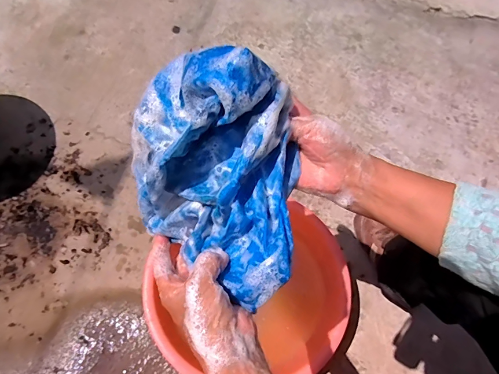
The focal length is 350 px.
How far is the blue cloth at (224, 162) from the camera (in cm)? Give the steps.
Opposite edges: (246, 47), (244, 309)
Actual size ≈ 23.3 cm
Apparent size = √((246 − 244)² + (309 − 47)²) = 262 px
Depth = focal length × actual size ÷ apparent size = 350 × 23.3 ÷ 262 = 31.1 cm
